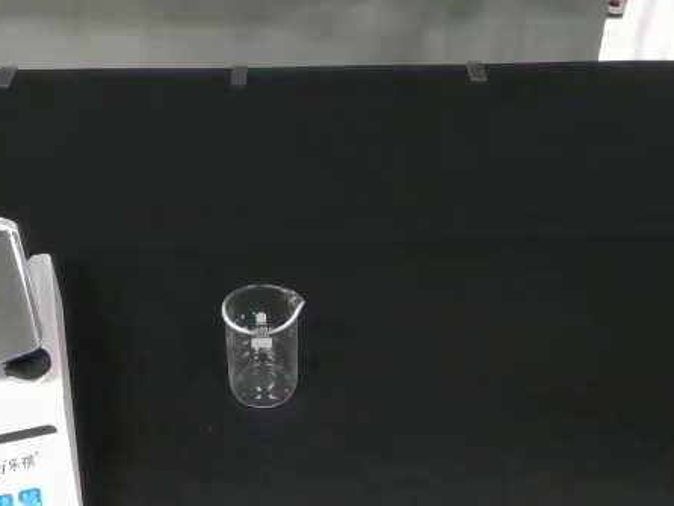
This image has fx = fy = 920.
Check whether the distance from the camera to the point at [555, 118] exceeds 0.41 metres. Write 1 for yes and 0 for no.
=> 1
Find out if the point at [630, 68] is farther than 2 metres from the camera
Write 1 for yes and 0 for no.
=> 0
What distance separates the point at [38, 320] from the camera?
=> I'd estimate 0.591 metres.
